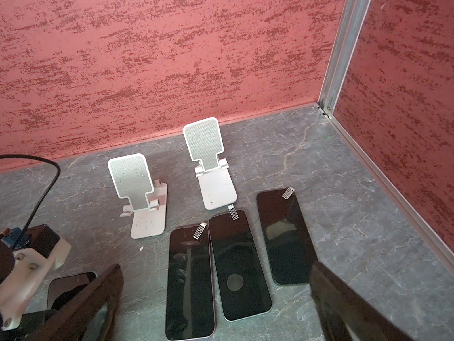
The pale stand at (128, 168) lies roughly 28 centimeters from the fingertips.
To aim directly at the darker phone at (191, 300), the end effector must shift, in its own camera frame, down.
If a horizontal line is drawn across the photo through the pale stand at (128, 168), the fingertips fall below it.
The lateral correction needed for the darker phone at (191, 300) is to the left.
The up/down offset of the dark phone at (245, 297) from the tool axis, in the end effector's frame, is 19 centimeters down.
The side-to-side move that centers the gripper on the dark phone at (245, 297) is 5 centimeters right.
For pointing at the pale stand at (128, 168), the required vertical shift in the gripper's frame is down.
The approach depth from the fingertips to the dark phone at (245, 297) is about 11 centimeters.
